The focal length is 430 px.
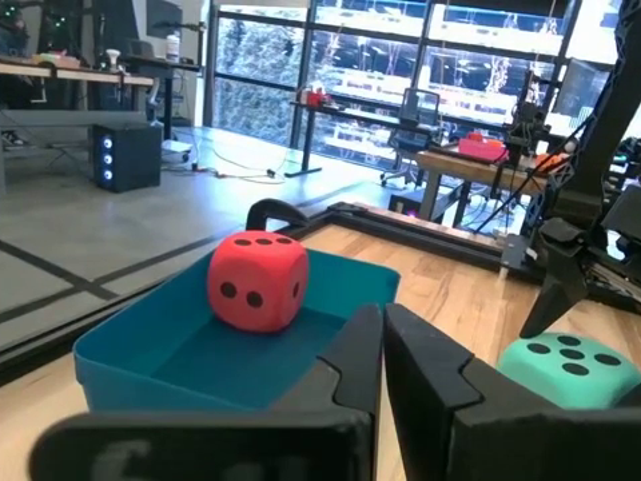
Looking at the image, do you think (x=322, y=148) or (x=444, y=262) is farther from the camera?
(x=322, y=148)

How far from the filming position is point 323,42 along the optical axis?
14.604 ft

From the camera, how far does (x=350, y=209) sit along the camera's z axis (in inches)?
32.66

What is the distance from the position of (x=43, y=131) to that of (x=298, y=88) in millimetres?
2385

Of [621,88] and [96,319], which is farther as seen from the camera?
[621,88]

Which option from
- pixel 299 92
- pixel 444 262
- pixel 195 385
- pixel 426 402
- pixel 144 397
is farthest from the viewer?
pixel 299 92

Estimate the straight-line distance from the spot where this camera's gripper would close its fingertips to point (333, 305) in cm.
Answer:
37.4

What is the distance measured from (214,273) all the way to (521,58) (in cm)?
426.5

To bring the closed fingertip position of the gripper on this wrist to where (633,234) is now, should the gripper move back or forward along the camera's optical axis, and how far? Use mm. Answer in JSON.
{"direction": "forward", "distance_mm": 156}

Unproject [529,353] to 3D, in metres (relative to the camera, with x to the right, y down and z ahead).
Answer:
(0.154, 0.083, 0.307)

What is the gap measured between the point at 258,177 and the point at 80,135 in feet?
5.144

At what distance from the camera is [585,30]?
3.569 metres

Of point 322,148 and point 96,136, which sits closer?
point 96,136

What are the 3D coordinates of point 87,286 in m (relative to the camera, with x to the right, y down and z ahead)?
(-1.097, 0.218, 2.096)

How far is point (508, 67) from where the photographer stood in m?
3.874

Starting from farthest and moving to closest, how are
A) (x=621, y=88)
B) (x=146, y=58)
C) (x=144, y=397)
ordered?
(x=146, y=58) → (x=621, y=88) → (x=144, y=397)

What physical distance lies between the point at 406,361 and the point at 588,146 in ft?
2.001

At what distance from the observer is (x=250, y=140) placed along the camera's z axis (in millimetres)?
5036

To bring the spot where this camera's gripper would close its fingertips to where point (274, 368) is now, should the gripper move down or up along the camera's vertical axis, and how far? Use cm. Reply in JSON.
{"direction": "down", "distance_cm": 9.2}

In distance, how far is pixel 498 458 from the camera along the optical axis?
0.148 ft

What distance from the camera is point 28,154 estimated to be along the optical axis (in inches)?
133.95

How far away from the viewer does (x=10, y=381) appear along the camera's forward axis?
32.6 centimetres

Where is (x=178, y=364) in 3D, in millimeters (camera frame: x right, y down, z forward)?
(-119, 104, 369)

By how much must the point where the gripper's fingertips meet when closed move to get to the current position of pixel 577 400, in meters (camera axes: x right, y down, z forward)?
(0.152, 0.085, 0.162)

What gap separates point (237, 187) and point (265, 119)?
1.204 metres

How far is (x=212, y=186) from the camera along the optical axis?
4003 millimetres

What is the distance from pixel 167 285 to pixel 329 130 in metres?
4.450
